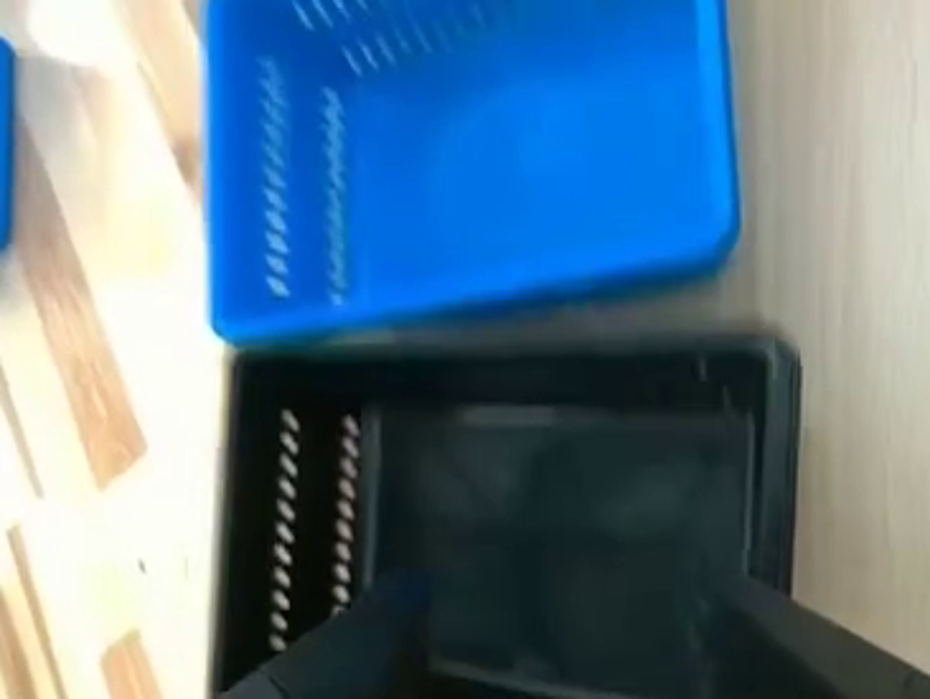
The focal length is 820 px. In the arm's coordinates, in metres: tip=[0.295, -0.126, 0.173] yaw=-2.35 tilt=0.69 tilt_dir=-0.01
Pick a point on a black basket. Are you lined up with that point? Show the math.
Black basket: pixel (524, 598)
Going straight down, the gripper lands at: (791, 577)
Offset right in the image ~ -0.073 m
Offset up in the image ~ -0.006 m
Image right, in the arm's axes = (cos(yaw), sin(yaw)) = (cos(-2.35), sin(-2.35)) = (-0.703, -0.711)
Image up, in the arm's axes = (-sin(yaw), cos(yaw)) = (0.711, -0.703)
Move = offset right * image right + offset up * image up = -0.073 * (-0.703, -0.711) + (-0.006) * (0.711, -0.703) = (0.047, 0.056) m
Goal = tip + move = (0.295, -0.126) + (0.047, 0.056) = (0.342, -0.070) m
Length of the move = sqrt(0.047**2 + 0.056**2) = 0.073 m
Lined up (within 0.02 m)? 0.073 >= 0.02, so no
